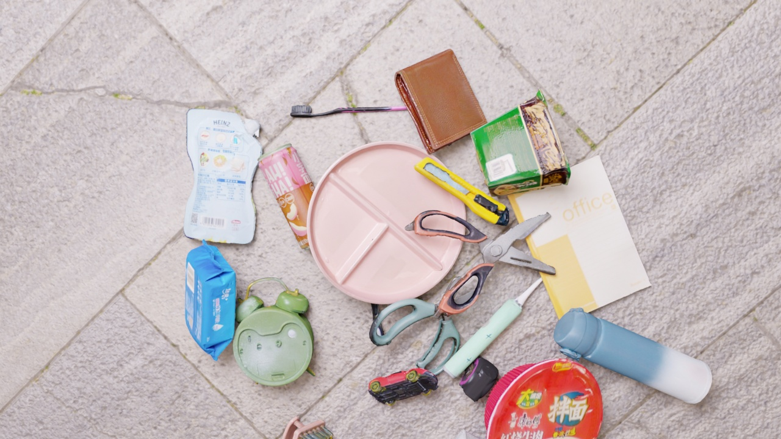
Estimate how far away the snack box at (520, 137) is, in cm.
75.0
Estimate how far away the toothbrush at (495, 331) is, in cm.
82.2
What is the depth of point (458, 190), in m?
0.765
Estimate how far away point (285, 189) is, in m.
0.776
